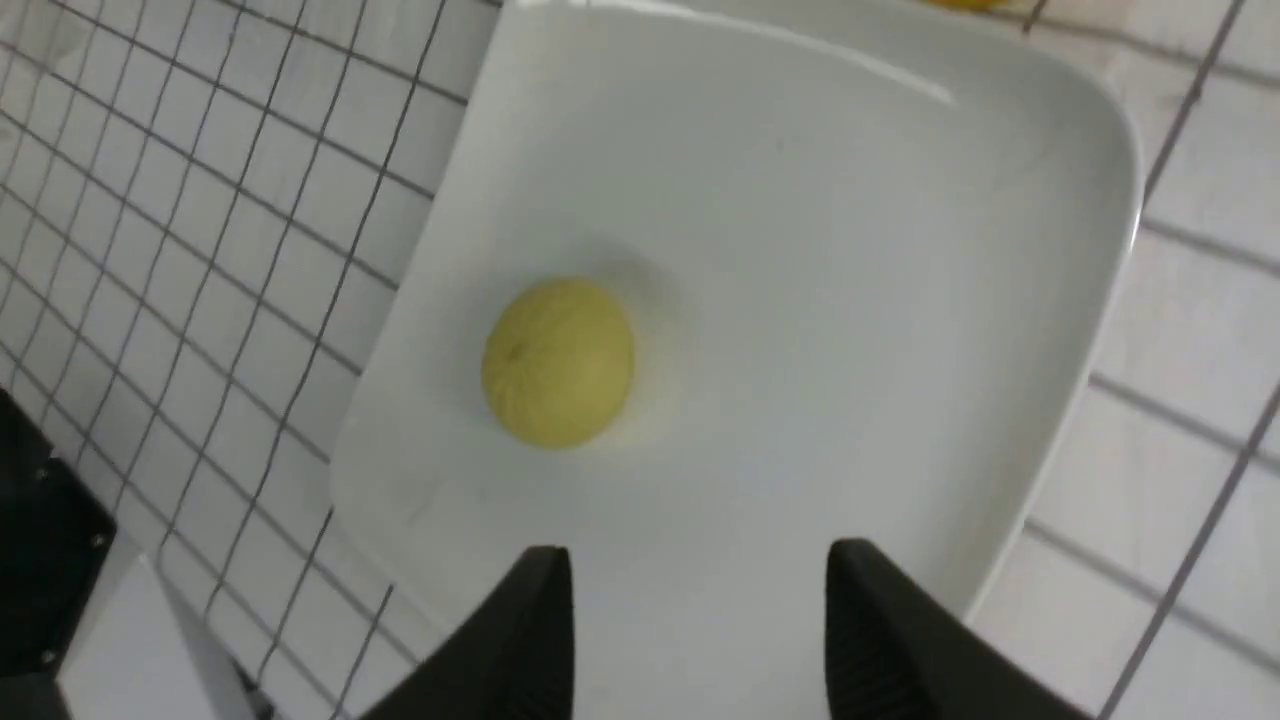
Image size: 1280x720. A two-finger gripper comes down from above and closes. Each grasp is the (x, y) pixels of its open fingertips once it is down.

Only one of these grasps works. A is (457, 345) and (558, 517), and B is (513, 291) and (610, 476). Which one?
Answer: B

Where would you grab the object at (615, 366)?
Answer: [[531, 268], [608, 486]]

